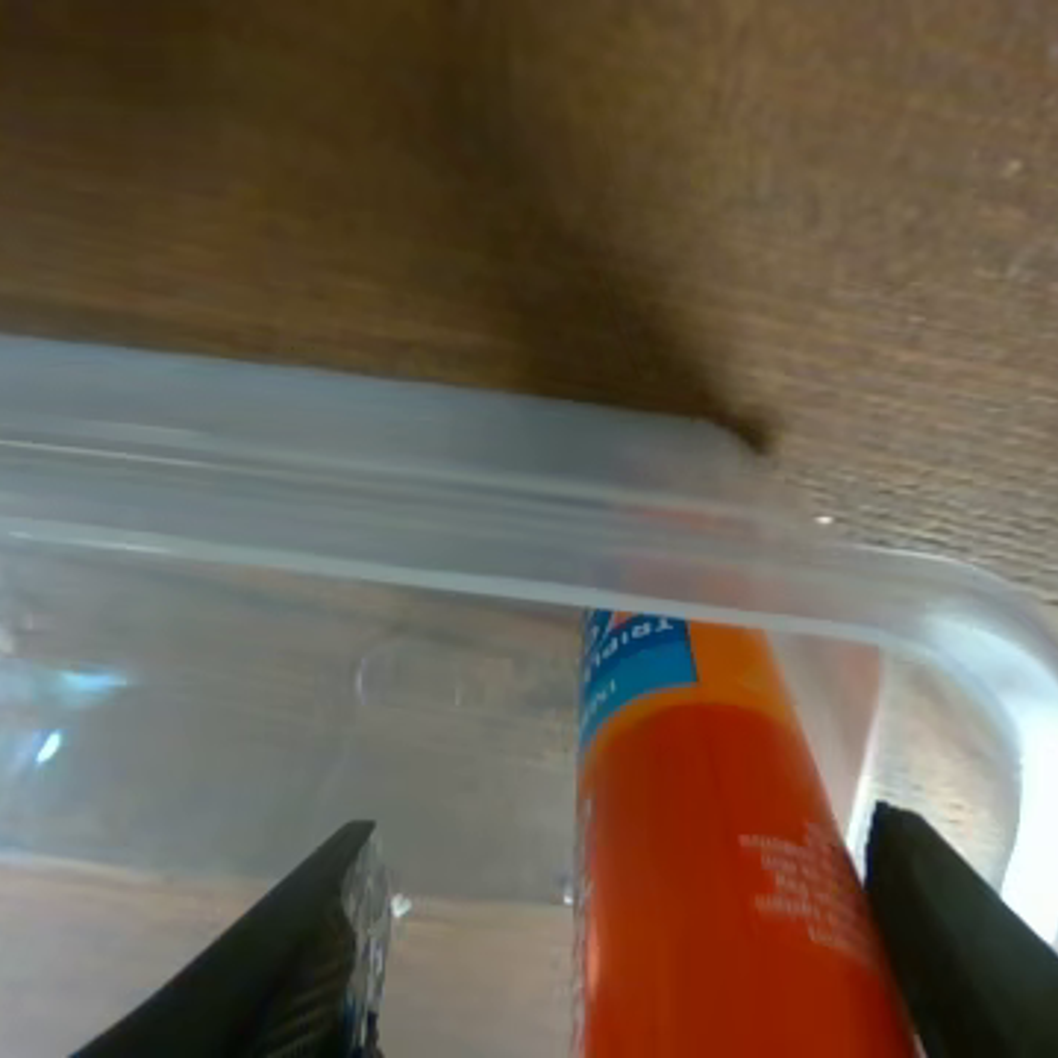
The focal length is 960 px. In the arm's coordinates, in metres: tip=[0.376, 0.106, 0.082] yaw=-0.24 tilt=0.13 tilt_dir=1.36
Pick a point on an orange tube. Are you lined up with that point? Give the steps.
Orange tube: pixel (677, 703)
Spot straight below the gripper: (592, 568)
Error right in the image ≈ 0.010 m
Error up in the image ≈ 0.010 m, after correcting for the viewing angle (in raw pixels, the point is below the landing spot)
Image right, in the arm's axes = (cos(yaw), sin(yaw)) = (cos(-0.24), sin(-0.24)) = (0.971, -0.238)
Image up, in the arm's axes = (-sin(yaw), cos(yaw)) = (0.238, 0.971)
Move = error right × image right + error up × image up = 0.010 × (0.971, -0.238) + 0.010 × (0.238, 0.971) = (0.012, 0.007) m
New position = tip + move = (0.376, 0.106) + (0.012, 0.007) = (0.388, 0.113) m
Length of the move = √(0.012² + 0.007²) = 0.014 m
Lined up (within 0.02 m)? 0.014 < 0.02, so yes
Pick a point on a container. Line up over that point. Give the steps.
Container: pixel (116, 612)
Spot straight below the gripper: (592, 568)
Error right in the image ≈ -0.095 m
Error up in the image ≈ -0.012 m
Image right, in the arm's axes = (cos(yaw), sin(yaw)) = (cos(-0.24), sin(-0.24)) = (0.971, -0.238)
Image up, in the arm's axes = (-sin(yaw), cos(yaw)) = (0.238, 0.971)
Move = error right × image right + error up × image up = -0.095 × (0.971, -0.238) + (-0.012) × (0.238, 0.971) = (-0.095, 0.011) m
New position = tip + move = (0.376, 0.106) + (-0.095, 0.011) = (0.281, 0.117) m
Length of the move = √((-0.095)² + 0.011²) = 0.096 m
Lined up already (within 0.02 m)? 0.096 ≥ 0.02, so no
